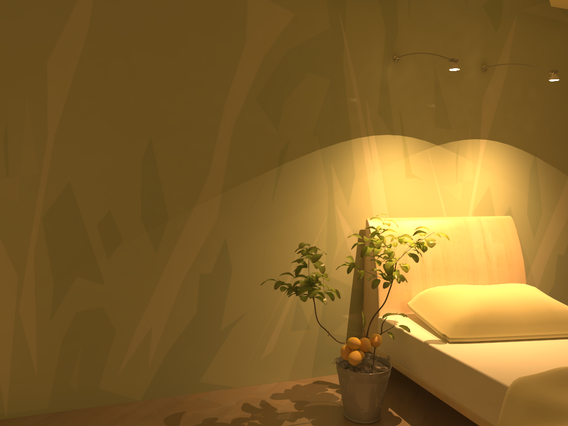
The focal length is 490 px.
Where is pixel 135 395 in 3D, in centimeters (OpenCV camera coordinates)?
(-73, 90, 243)

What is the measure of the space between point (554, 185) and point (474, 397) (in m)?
1.90

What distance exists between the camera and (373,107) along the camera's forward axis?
2.75m

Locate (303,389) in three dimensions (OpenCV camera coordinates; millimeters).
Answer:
(104, 932, 2594)

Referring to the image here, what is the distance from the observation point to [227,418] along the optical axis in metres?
2.27

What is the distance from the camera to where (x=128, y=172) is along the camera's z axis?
7.66 feet

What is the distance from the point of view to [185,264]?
2.46 meters

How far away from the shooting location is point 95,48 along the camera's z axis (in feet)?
7.37

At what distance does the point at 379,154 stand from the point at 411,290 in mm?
779

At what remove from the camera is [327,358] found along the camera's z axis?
2.77 m

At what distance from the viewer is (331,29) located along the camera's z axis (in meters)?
2.63

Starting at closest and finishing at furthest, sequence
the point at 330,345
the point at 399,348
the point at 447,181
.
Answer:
1. the point at 399,348
2. the point at 330,345
3. the point at 447,181

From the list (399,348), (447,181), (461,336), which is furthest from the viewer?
(447,181)

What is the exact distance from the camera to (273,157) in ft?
8.44

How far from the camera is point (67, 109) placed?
2226 mm

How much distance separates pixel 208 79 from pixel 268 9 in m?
0.48

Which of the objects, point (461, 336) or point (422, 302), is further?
point (422, 302)

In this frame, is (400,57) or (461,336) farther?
(400,57)

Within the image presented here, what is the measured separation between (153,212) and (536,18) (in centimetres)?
263

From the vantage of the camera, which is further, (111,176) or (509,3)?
(509,3)

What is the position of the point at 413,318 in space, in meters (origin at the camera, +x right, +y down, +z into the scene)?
(0.68, 0.56, 2.58)

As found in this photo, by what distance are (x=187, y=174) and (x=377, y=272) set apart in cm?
112

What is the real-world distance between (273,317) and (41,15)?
1.81 m
